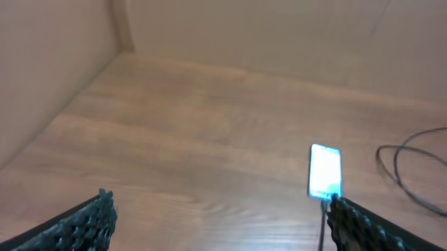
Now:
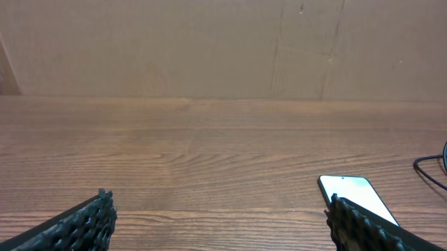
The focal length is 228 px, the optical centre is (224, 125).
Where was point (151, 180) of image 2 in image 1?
[219, 128]
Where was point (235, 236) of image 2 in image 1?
[257, 164]
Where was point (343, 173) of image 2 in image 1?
[328, 145]
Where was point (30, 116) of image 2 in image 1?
[145, 71]
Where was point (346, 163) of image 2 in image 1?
[334, 140]
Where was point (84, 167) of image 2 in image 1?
[184, 114]
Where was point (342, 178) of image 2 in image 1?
[325, 147]
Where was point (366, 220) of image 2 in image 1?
on the gripper
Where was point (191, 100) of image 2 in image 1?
[245, 72]
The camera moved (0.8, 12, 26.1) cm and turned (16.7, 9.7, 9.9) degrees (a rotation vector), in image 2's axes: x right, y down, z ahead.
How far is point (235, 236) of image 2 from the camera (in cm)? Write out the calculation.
In image 1: (257, 164)
Lens distortion: small
With the camera's turn undone = (257, 164) rotated by (-16.7, -9.7, -9.9) degrees = (232, 233)
Parallax in x = 232 − 235 = -3 px, too small to triangulate
Depth ≈ 26.7 cm
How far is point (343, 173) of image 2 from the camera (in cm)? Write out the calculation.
In image 1: (328, 145)
Lens distortion: small
With the camera's turn undone = (328, 145) rotated by (-16.7, -9.7, -9.9) degrees = (296, 197)
Parallax in x = 296 − 343 = -47 px
Pixels from centre = 296 − 224 = 72 px
Depth = (focal length × move right − pixels from centre × move ahead) ÷ parallax = (228 × 0.8 − 72 × 26.1) ÷ (-47) = (182.4 − 1879.2) ÷ (-47) = -1696.8 ÷ (-47) = 36.1 cm
